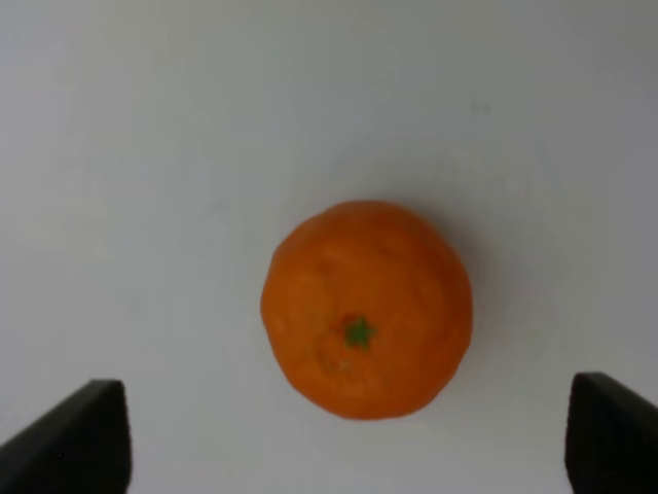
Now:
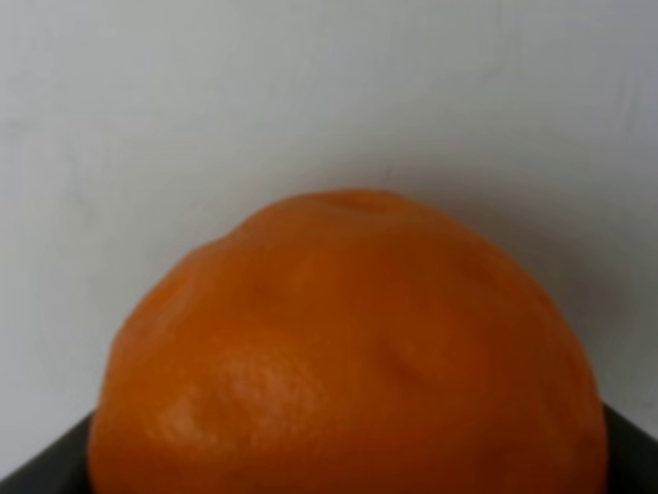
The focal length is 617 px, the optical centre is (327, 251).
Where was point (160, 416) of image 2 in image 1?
[299, 279]
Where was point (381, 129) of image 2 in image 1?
[381, 187]
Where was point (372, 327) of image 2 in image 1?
[376, 240]
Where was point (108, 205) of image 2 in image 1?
[248, 233]
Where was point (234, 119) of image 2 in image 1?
[311, 187]
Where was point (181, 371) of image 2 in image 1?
[306, 262]
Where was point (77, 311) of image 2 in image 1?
[229, 290]
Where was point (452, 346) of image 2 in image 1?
[406, 246]
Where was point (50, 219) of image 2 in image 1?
[218, 242]
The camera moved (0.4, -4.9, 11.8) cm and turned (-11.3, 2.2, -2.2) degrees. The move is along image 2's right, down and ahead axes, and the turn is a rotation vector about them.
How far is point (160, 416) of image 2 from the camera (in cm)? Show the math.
In image 1: (299, 279)
Lens distortion: small
With the camera's turn undone = (299, 279) rotated by (11.3, -2.2, 2.2) degrees = (276, 155)
Shift in y = 155 - 416 = -261 px
Pixels from centre = 155 - 251 = -96 px
Depth = (focal length · move down - pixels from centre · move ahead) / shift = (617 · (-4.9) - (-96) · 11.8) / (-261) = (-3023.3 - (-1132.8)) / (-261) = -1890.5 / (-261) = 7.2 cm
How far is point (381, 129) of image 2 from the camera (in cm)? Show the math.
In image 1: (381, 187)
Lens distortion: small
With the camera's turn undone = (381, 187) rotated by (11.3, -2.2, 2.2) degrees = (364, 62)
Shift in y = 62 - 129 = -67 px
Pixels from centre = 62 - 251 = -189 px
Depth = (focal length · move down - pixels from centre · move ahead) / shift = (617 · (-4.9) - (-189) · 11.8) / (-67) = (-3023.3 - (-2230.2)) / (-67) = -793.1 / (-67) = 11.8 cm
